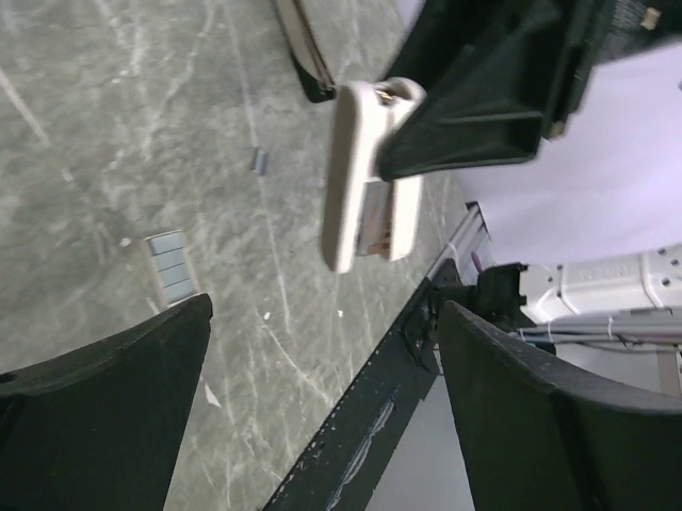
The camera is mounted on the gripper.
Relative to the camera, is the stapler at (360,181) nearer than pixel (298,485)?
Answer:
Yes.
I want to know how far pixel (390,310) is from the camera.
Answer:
21.8 inches.
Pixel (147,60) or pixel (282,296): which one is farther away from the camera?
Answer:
Pixel (282,296).
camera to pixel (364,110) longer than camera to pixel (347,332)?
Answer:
No.
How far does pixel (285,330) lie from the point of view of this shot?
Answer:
16.0 inches.
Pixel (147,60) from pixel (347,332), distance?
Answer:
13.0 inches.
